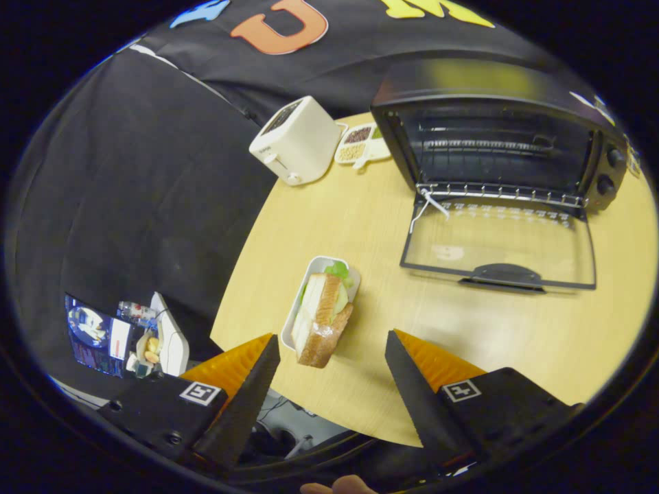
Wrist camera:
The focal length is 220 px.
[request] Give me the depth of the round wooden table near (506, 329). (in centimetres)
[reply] Close to 17.9 cm.
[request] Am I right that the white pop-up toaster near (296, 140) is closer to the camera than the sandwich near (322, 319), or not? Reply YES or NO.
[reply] NO
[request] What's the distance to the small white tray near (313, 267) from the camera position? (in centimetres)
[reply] The depth is 32.0 cm.
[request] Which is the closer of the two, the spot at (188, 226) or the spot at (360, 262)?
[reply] The spot at (360, 262) is closest.
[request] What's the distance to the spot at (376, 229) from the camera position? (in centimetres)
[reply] Around 35.2 cm.
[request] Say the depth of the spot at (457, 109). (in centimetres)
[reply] The spot at (457, 109) sits about 14.3 cm away.
